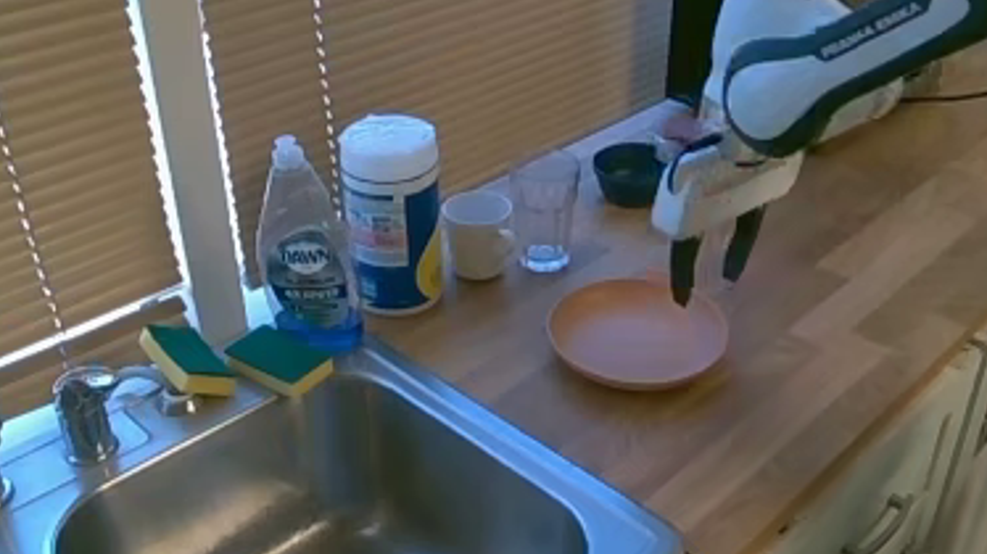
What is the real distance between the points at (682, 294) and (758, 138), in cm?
26.2
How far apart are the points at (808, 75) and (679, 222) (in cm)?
21.8
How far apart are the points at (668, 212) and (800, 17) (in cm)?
21.1
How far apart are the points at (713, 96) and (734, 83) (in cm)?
12.5
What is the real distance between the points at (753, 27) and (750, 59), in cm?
9.4
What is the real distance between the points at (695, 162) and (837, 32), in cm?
22.0
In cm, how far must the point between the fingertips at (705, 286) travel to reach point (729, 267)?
4.0
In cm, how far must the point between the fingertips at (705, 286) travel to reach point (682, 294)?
5.2
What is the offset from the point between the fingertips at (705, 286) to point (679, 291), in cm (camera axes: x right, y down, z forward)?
-3.5, 0.4, -3.8
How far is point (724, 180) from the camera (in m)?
1.03
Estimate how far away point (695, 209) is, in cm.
101.0
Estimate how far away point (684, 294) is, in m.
1.09
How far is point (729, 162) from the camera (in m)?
1.02
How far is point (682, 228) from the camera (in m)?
1.01
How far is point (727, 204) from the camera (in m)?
1.05
